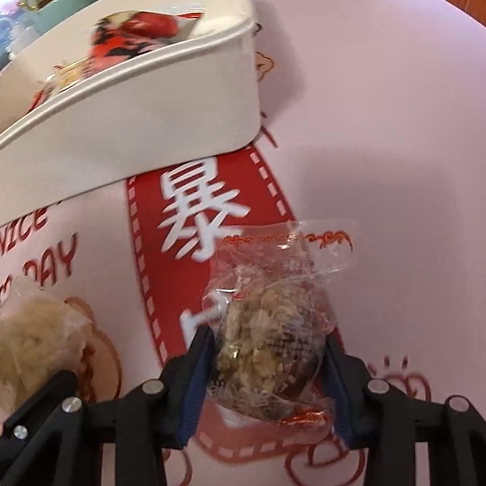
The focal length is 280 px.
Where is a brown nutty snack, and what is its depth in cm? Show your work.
Position in the image: (272, 330)
Edges: (217, 335), (319, 361)
Size in the image = √((319 - 217)² + (361 - 335)²) = 105 px
Real size ≈ 4.0 cm
Depth = focal length × real size / size in the image = 280 × 4.0 / 105 = 10.7 cm
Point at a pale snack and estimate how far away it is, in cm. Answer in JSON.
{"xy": [54, 344], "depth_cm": 11.3}
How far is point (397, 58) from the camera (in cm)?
18.8
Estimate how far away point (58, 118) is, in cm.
10.0
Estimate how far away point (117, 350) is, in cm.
14.0
